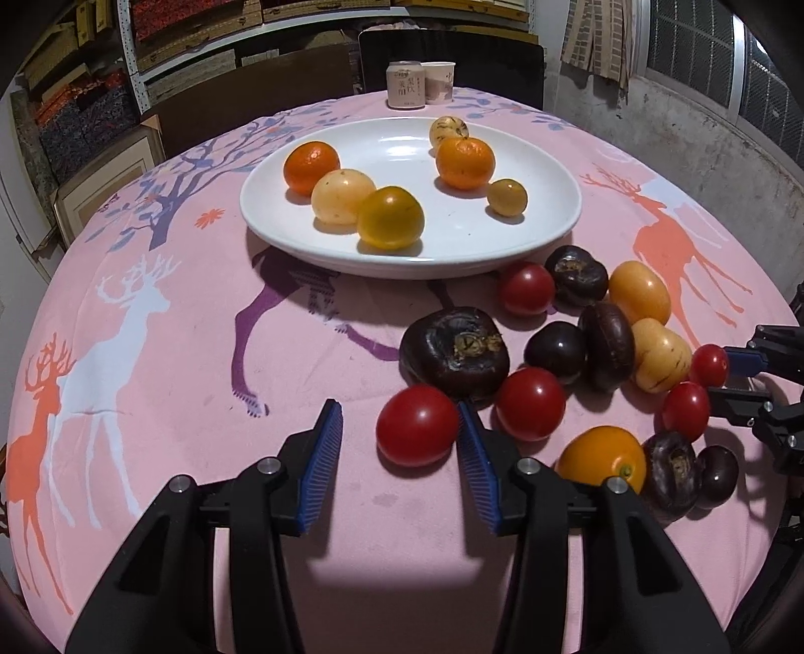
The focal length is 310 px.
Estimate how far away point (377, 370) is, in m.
0.142
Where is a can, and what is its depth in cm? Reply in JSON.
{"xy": [406, 84], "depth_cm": 39.3}
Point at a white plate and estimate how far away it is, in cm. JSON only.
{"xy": [562, 229], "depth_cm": 14.4}
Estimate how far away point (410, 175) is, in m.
0.246
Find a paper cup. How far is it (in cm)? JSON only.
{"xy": [439, 82], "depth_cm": 41.5}
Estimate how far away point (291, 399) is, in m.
0.133
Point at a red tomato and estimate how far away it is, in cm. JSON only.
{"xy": [416, 425], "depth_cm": 10.2}
